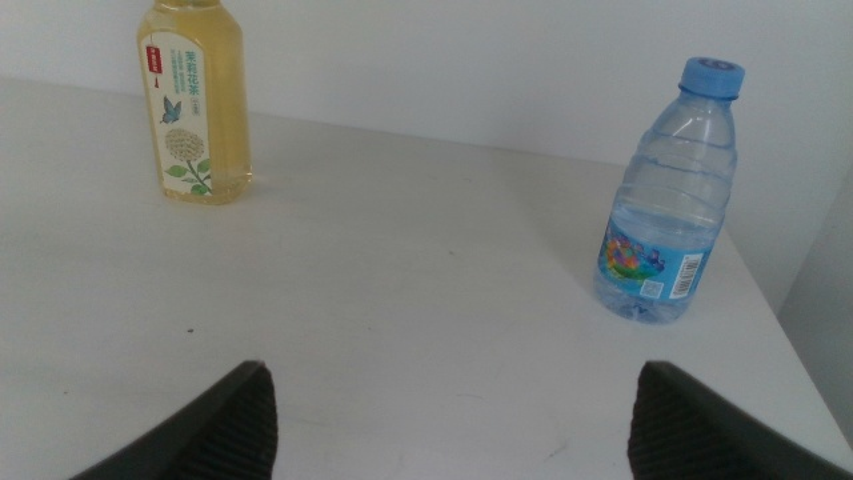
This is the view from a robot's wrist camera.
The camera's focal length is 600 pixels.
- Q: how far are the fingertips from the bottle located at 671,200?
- 282 mm
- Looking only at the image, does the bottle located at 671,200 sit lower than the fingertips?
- no
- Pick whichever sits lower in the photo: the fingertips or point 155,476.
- point 155,476
